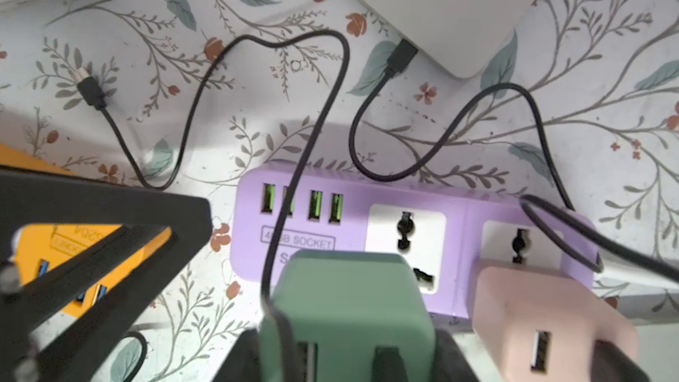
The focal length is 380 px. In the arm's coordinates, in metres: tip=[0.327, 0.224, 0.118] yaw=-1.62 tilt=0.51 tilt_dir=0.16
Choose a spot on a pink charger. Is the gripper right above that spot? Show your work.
Pink charger: at (552, 322)
Spot straight below the gripper: (347, 355)
Offset right in the picture ≈ 0.062 m
Offset up in the picture ≈ -0.002 m
Picture right, in the arm's axes = (cos(yaw), sin(yaw)) = (cos(-1.62), sin(-1.62)) = (-0.049, -0.999)
Picture up, in the arm's axes = (-sin(yaw), cos(yaw)) = (0.999, -0.049)
Move = offset right × picture right + offset up × picture up = 0.062 × (-0.049, -0.999) + (-0.002) × (0.999, -0.049) = (-0.005, -0.062) m
Goal = tip + move = (0.327, 0.224) + (-0.005, -0.062) = (0.322, 0.162) m
Length of the move = √((-0.005)² + (-0.062)²) = 0.062 m
Lined up (within 0.02 m)? 0.062 ≥ 0.02, so no
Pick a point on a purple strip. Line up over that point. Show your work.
Purple strip: at (462, 212)
Spot straight below the gripper: (347, 355)
Offset right in the picture ≈ 0.042 m
Offset up in the picture ≈ 0.024 m
Picture right, in the arm's axes = (cos(yaw), sin(yaw)) = (cos(-1.62), sin(-1.62)) = (-0.049, -0.999)
Picture up, in the arm's axes = (-sin(yaw), cos(yaw)) = (0.999, -0.049)
Move = offset right × picture right + offset up × picture up = 0.042 × (-0.049, -0.999) + 0.024 × (0.999, -0.049) = (0.022, -0.043) m
Goal = tip + move = (0.327, 0.224) + (0.022, -0.043) = (0.349, 0.181) m
Length of the move = √(0.022² + (-0.043)²) = 0.048 m
Already lined up (within 0.02 m)? 0.048 ≥ 0.02, so no
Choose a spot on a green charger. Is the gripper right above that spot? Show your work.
Green charger: at (347, 311)
Spot straight below the gripper: (347, 355)
Offset right in the picture ≈ 0.001 m
Offset up in the picture ≈ 0.014 m
Picture right, in the arm's axes = (cos(yaw), sin(yaw)) = (cos(-1.62), sin(-1.62)) = (-0.049, -0.999)
Picture up, in the arm's axes = (-sin(yaw), cos(yaw)) = (0.999, -0.049)
Move = offset right × picture right + offset up × picture up = 0.001 × (-0.049, -0.999) + 0.014 × (0.999, -0.049) = (0.014, -0.002) m
Goal = tip + move = (0.327, 0.224) + (0.014, -0.002) = (0.341, 0.222) m
Length of the move = √(0.014² + (-0.002)²) = 0.014 m
Lined up (within 0.02 m)? 0.014 < 0.02, so yes
